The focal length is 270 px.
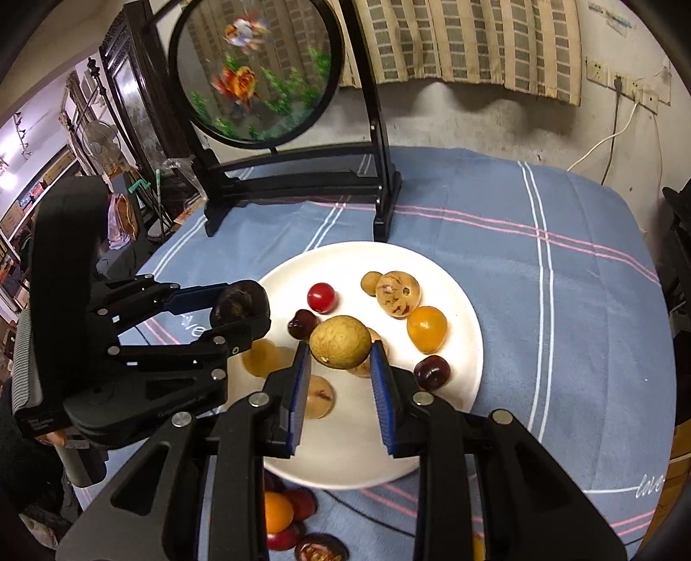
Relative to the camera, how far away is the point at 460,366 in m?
0.203

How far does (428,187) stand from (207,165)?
406 mm

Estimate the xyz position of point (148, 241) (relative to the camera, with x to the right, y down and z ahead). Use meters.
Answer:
(-1.469, -0.308, 1.605)

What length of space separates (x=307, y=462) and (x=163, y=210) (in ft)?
6.570

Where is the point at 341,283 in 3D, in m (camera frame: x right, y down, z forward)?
(-0.001, 0.002, 0.305)

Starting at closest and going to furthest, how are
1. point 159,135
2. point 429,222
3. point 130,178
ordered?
point 429,222 < point 159,135 < point 130,178

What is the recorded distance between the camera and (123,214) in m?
1.398

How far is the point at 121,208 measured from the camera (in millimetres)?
1374

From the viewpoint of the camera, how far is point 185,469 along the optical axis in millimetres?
46

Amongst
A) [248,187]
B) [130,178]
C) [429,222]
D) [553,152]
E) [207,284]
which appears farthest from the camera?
[130,178]

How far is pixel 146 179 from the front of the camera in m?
1.428

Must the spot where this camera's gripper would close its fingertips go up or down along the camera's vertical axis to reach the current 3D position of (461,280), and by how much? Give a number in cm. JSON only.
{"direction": "up", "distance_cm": 3.8}

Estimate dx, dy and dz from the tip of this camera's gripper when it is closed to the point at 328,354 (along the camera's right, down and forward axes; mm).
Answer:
(-7, -4, -15)

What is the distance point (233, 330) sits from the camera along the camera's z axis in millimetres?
150

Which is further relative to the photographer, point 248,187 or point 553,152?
point 553,152

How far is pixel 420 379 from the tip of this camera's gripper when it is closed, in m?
0.105

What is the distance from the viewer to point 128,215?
140.3cm

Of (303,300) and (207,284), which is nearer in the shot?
(303,300)

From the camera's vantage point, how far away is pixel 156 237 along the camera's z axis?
5.628 ft

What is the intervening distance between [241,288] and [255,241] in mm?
241

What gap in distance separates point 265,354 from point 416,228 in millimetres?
245

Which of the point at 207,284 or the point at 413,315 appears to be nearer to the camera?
the point at 413,315

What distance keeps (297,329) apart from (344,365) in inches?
5.97

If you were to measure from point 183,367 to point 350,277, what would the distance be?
0.217 meters

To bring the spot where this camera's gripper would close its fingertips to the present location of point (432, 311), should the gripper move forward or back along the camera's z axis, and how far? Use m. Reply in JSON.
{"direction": "forward", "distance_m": 0.095}

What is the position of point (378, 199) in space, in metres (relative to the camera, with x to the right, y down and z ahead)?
(0.047, -0.107, 0.332)

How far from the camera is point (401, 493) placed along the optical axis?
16.1 cm
